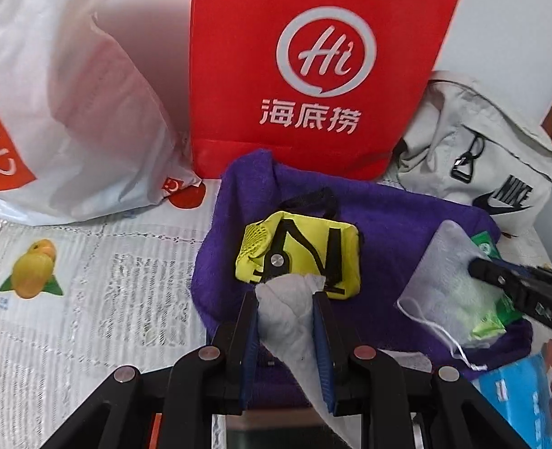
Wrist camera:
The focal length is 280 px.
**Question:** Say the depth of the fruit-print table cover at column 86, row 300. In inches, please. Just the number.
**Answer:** 7.6

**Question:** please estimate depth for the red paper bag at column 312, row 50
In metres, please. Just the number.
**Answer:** 0.196

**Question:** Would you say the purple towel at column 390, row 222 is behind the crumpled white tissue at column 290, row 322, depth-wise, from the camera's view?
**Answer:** yep

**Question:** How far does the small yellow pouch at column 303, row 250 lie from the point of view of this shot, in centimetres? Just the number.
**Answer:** 23.7

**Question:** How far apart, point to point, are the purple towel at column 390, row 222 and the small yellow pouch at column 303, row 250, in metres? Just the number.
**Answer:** 0.126

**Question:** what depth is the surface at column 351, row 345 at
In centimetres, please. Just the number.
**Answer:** 8.3

